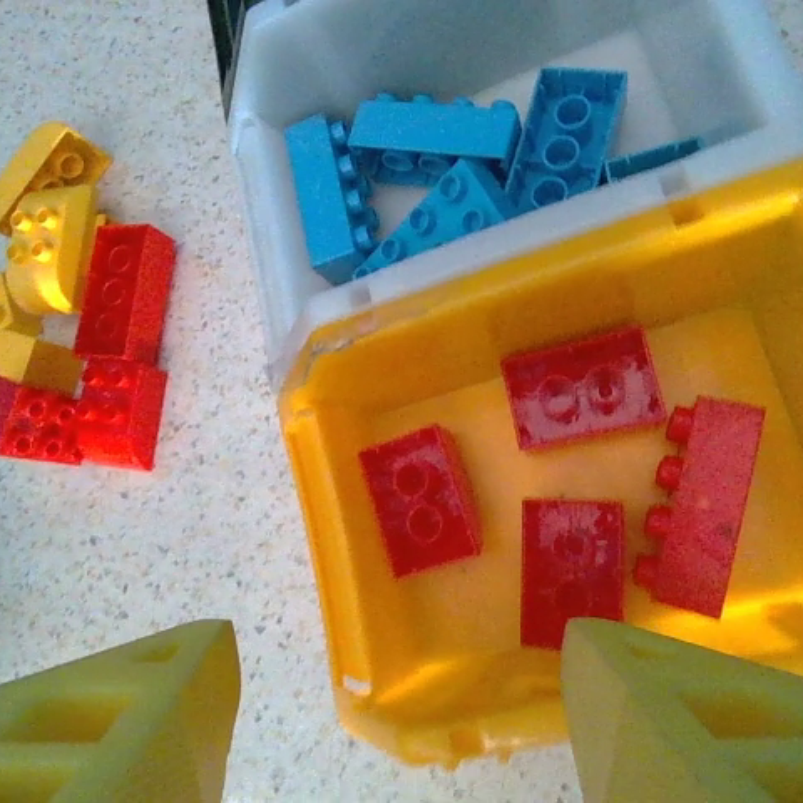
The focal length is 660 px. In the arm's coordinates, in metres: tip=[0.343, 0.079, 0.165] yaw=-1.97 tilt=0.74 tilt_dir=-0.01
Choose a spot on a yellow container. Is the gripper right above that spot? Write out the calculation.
Yellow container: pixel (311, 485)
Spot straight below the gripper: (526, 594)
Gap right in the picture ~ -0.072 m
Gap up in the picture ~ 0.037 m
Picture right, in the arm's axes = (cos(yaw), sin(yaw)) = (cos(-1.97), sin(-1.97)) = (-0.389, -0.921)
Picture up, in the arm's axes = (-sin(yaw), cos(yaw)) = (0.921, -0.389)
Move = gap right * picture right + gap up * picture up = -0.072 * (-0.389, -0.921) + 0.037 * (0.921, -0.389) = (0.062, 0.052) m
New position = tip + move = (0.343, 0.079) + (0.062, 0.052) = (0.405, 0.131) m
Length of the move = sqrt(0.062**2 + 0.052**2) = 0.081 m
Lined up (within 0.02 m)? 0.081 >= 0.02, so no
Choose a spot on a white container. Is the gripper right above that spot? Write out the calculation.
White container: pixel (261, 201)
Spot straight below the gripper: (526, 594)
Gap right in the picture ~ -0.091 m
Gap up in the picture ~ 0.147 m
Picture right, in the arm's axes = (cos(yaw), sin(yaw)) = (cos(-1.97), sin(-1.97)) = (-0.389, -0.921)
Picture up, in the arm's axes = (-sin(yaw), cos(yaw)) = (0.921, -0.389)
Move = gap right * picture right + gap up * picture up = -0.091 * (-0.389, -0.921) + 0.147 * (0.921, -0.389) = (0.171, 0.027) m
New position = tip + move = (0.343, 0.079) + (0.171, 0.027) = (0.514, 0.106) m
Length of the move = sqrt(0.171**2 + 0.027**2) = 0.173 m
Lined up (within 0.02 m)? 0.173 >= 0.02, so no
